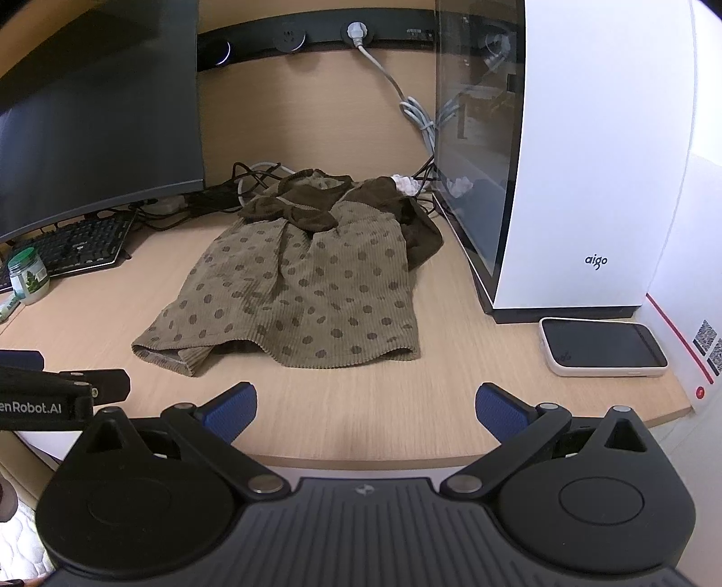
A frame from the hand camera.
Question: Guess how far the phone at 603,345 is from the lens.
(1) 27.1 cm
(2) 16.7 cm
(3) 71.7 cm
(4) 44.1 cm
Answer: 1

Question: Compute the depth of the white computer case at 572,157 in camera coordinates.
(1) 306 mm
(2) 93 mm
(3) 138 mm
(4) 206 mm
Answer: 4

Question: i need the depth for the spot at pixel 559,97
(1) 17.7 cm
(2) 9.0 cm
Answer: 1

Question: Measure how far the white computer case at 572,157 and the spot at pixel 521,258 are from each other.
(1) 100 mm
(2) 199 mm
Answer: 1

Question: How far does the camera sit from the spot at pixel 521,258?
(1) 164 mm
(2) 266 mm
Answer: 2

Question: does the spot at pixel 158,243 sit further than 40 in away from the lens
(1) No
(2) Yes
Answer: 1

